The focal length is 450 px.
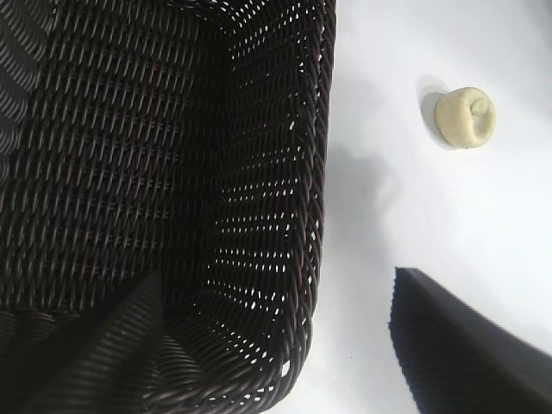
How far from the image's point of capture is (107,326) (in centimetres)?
8.7

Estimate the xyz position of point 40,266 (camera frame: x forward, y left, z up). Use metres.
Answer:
(0.277, 0.149, -0.044)

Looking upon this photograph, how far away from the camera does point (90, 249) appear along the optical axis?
29.2 centimetres

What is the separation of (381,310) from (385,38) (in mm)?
307

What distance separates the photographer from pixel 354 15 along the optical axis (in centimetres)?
50.1

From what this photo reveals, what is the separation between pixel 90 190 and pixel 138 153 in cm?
4.2

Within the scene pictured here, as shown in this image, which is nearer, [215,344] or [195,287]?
[215,344]

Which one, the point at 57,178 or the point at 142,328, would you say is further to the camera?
the point at 57,178

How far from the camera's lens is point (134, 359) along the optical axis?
0.325 feet

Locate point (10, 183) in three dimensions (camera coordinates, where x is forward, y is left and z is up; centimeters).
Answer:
(28.0, 16.9, 0.8)

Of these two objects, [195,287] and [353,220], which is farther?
[353,220]

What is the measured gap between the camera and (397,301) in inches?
4.73

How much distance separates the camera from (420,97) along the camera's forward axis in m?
0.528

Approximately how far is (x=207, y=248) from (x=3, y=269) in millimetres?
129

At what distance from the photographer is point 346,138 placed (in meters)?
0.459

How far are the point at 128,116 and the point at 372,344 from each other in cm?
29.5

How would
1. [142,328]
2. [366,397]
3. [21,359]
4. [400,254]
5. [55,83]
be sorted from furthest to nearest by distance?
[400,254] > [366,397] > [55,83] > [142,328] > [21,359]

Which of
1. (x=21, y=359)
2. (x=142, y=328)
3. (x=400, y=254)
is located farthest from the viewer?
(x=400, y=254)

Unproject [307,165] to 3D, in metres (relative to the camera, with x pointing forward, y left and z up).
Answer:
(0.275, -0.016, 0.019)

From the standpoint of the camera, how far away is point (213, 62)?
0.371m

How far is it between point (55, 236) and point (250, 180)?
0.432 feet

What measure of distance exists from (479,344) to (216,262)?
0.259 metres

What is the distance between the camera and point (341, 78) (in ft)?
1.551
